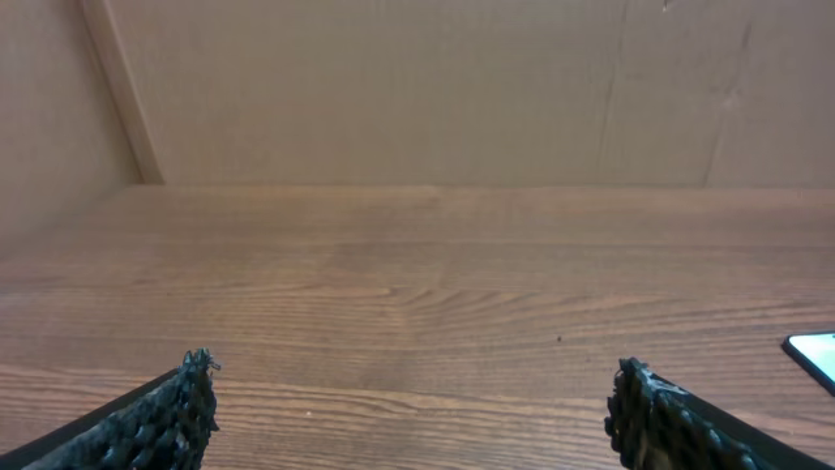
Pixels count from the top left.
How much do the fingers need to go left or right to get in line with the phone located at [810, 347]? Measure in mm. Answer in a sentence. -> The left/right gap between the gripper fingers and the phone located at [810, 347] measures 292 mm to the right.
Report the distance the phone located at [810, 347] lies ahead of the fingertips along the gripper's heading. Measure in mm. Answer in a sentence. -> Along the tool axis, the phone located at [810, 347] sits beyond the tool tip by 174 mm.
